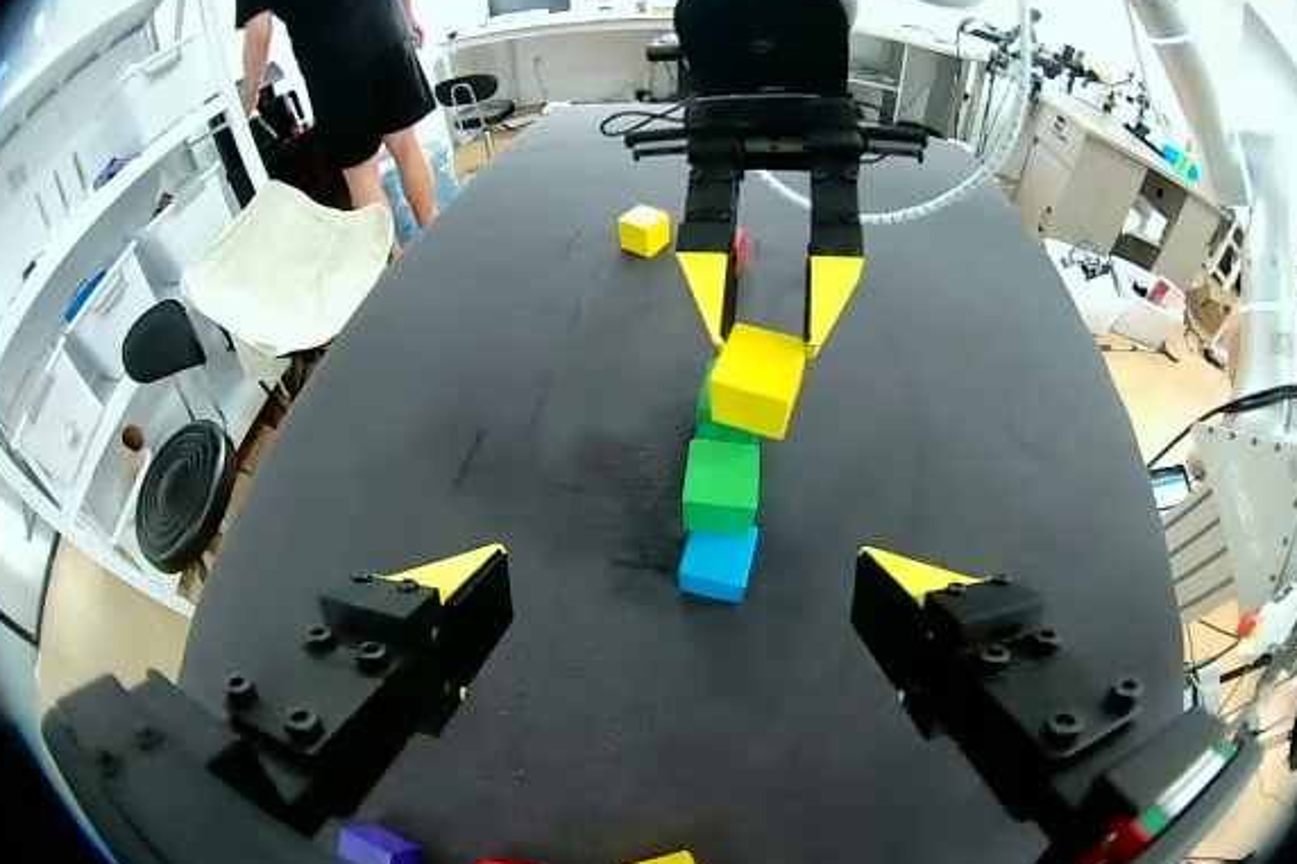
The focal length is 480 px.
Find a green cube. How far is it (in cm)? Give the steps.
Pixel: (719, 484)
Opposite edges: (721, 443), (721, 534)
Size in the image = 534 − 443 = 91 px
Physical size ≈ 3.9 cm
Distance = focal length × physical size / size in the image = 480 × 3.9 / 91 = 20.6 cm
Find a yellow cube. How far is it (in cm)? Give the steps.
Pixel: (756, 382)
Opposite edges: (742, 427), (770, 331)
Size in the image = √((770 − 742)² + (427 − 331)²) = 100 px
Physical size ≈ 3.9 cm
Distance = focal length × physical size / size in the image = 480 × 3.9 / 100 = 18.7 cm
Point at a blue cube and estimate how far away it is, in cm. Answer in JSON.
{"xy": [715, 568], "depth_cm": 19.7}
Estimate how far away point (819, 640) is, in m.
0.199
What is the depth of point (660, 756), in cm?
16.5
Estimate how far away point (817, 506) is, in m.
0.247
